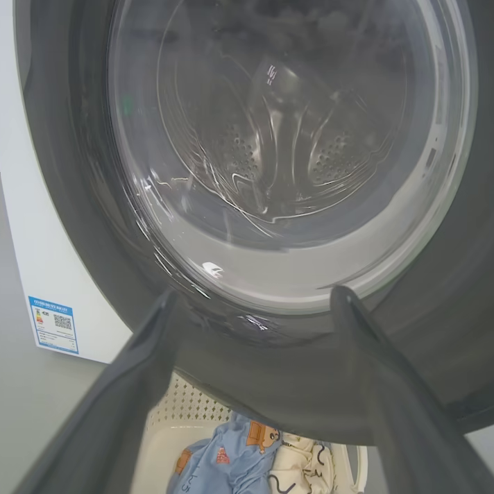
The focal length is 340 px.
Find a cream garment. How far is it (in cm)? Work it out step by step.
Location: (302, 474)
Opposite edges: (273, 463), (332, 463)
Apparent size = 332 − 273 = 59 px
Actual size ≈ 7.7 cm
Depth = focal length × actual size / apparent size = 340 × 7.7 / 59 = 44.4 cm
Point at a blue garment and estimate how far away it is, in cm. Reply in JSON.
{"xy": [228, 465], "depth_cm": 42.7}
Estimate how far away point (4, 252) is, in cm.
73.2
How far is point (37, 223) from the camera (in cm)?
41.6
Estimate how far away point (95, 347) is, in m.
0.54
